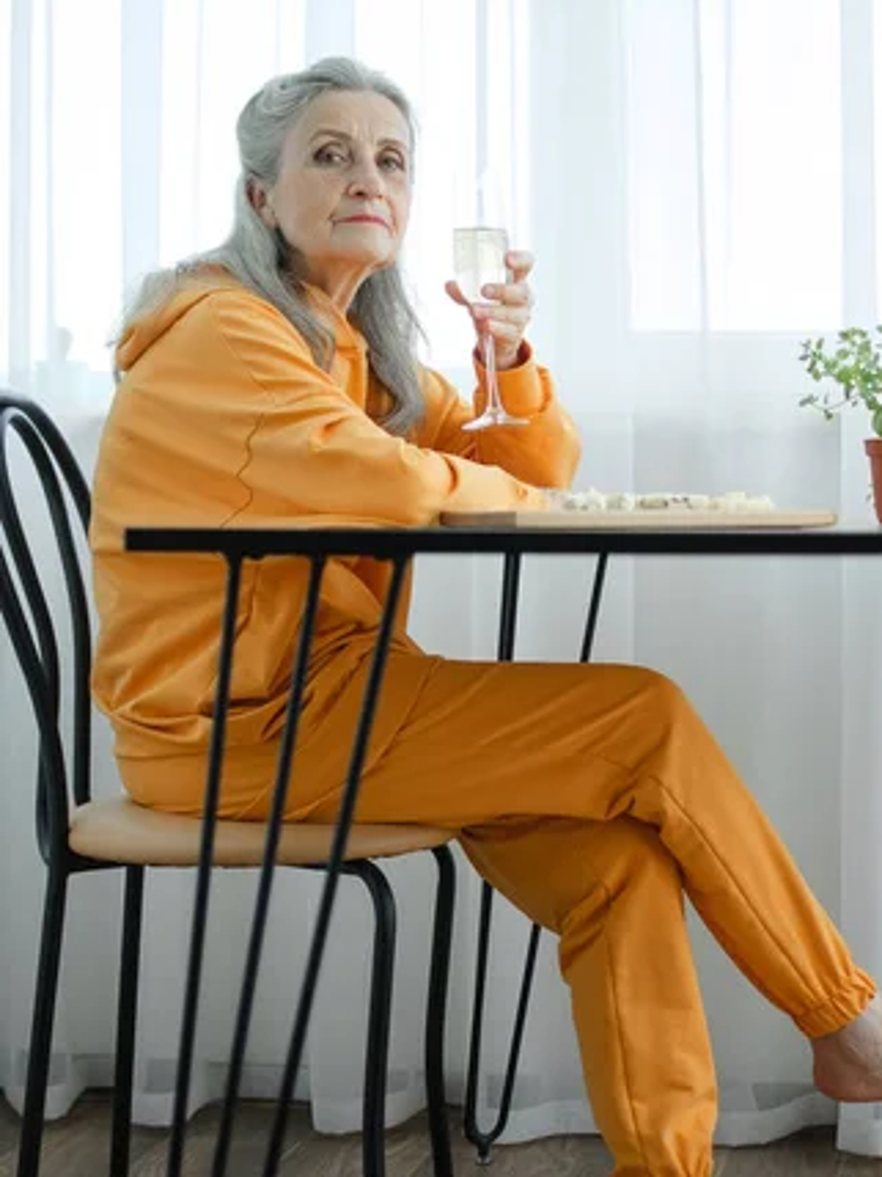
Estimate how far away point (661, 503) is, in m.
1.860
